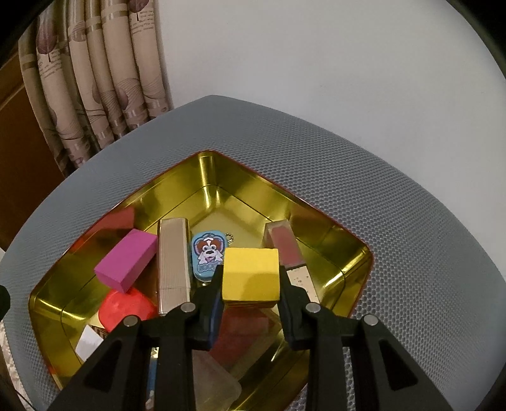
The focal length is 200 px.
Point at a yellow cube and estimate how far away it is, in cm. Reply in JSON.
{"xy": [250, 270], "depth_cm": 10.2}
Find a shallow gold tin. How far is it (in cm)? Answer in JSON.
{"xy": [209, 190], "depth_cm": 29.7}
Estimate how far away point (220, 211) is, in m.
0.283
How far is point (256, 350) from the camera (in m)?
0.171
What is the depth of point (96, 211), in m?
0.296
